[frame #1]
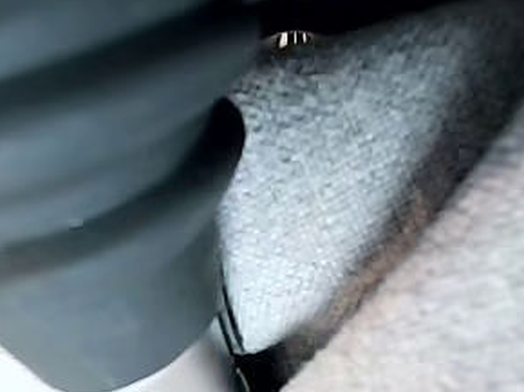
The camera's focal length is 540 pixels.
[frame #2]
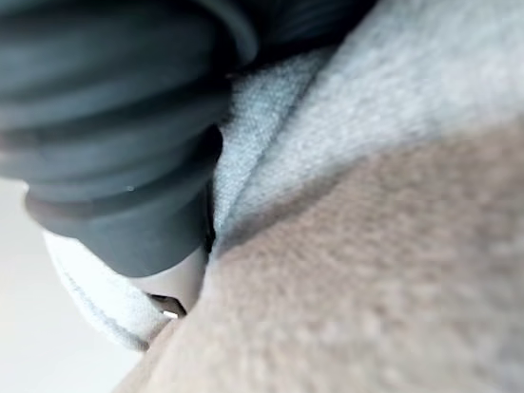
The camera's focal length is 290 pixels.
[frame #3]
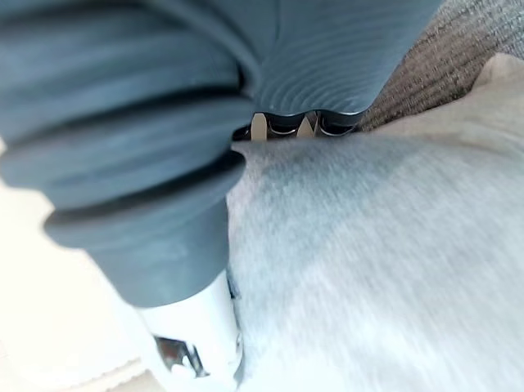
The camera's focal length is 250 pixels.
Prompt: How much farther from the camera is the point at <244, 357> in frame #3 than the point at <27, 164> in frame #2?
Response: 4.5 cm

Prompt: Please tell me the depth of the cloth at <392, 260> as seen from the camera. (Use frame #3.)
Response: 9.0 cm

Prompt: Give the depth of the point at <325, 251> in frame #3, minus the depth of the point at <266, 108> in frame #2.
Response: 2.6 cm

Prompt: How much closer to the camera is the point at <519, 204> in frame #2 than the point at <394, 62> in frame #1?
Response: 4.3 cm

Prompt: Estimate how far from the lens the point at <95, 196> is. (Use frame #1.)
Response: 5.2 cm

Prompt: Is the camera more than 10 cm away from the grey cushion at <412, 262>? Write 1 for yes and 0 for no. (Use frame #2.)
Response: 0

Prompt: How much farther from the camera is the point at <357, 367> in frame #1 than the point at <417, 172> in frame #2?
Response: 2.5 cm

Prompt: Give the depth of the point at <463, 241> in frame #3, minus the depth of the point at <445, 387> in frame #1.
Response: 2.7 cm

